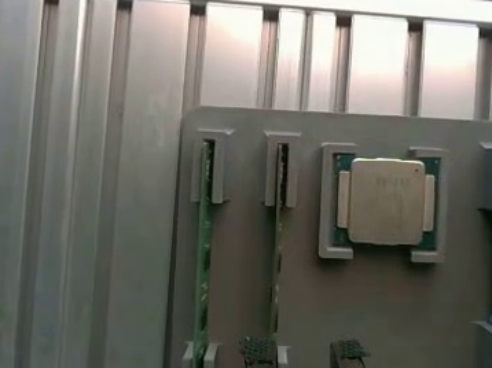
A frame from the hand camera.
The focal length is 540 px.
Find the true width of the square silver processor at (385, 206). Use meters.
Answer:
Approximately 0.038 m.
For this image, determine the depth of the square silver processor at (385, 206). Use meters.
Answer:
Approximately 0.272 m.
